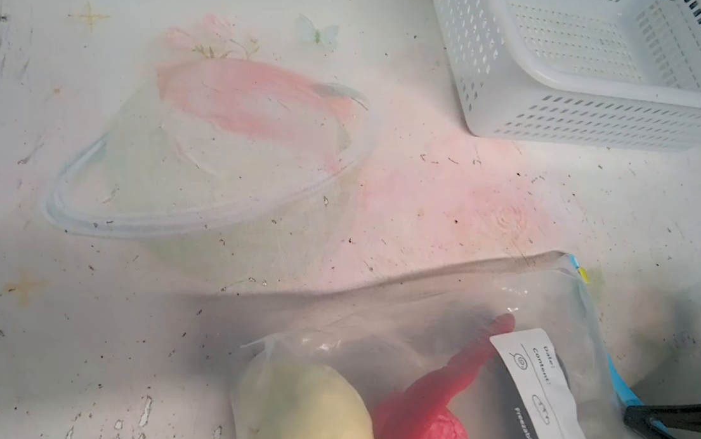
Q: I want to know how far pixel [314, 276] is from the camera.
A: 315 mm.
Q: So is pixel [646, 221] further from the camera than 1000 mm, would you say? Return a boolean.
A: False
Q: I'm wondering how far pixel [314, 276] is from pixel [533, 2].
A: 436 mm.
Q: Need depth of pixel [390, 47] from the camera.
A: 455 mm.
Q: In terms of depth, which comes first from the camera: pixel [220, 287] or pixel [655, 180]?
A: Pixel [220, 287].
Q: Give me the range from the camera to pixel [464, 270].
A: 364 mm.
Q: How far from the camera would you say pixel [533, 2] is?
A: 561 mm.
